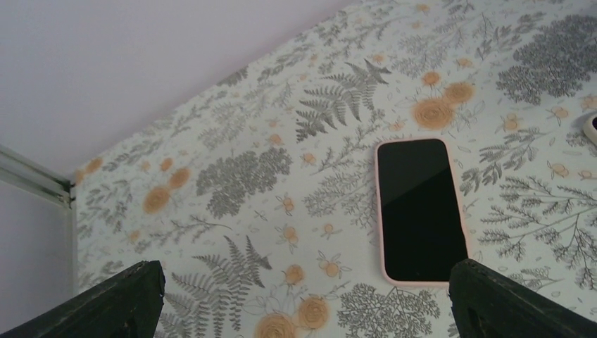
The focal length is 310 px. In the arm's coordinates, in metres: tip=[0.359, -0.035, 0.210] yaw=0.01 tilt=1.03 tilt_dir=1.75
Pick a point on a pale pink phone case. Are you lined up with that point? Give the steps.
Pale pink phone case: at (400, 283)
Spot straight below the gripper: (370, 332)
Offset right in the picture: about 0.031 m
Offset up in the picture: about 0.038 m
Picture right, in the arm's axes = (cos(yaw), sin(yaw)) = (cos(0.01), sin(0.01)) = (1.000, 0.010)
Picture up, in the arm's axes = (-sin(yaw), cos(yaw)) = (-0.010, 1.000)
Move = offset right * picture right + offset up * picture up = 0.031 * (1.000, 0.010) + 0.038 * (-0.010, 1.000) = (0.031, 0.038) m
Goal = tip + move = (0.359, -0.035) + (0.031, 0.038) = (0.390, 0.003) m
Length of the move = sqrt(0.031^2 + 0.038^2) = 0.049 m
Lined up (within 0.02 m)? 0.049 >= 0.02, so no
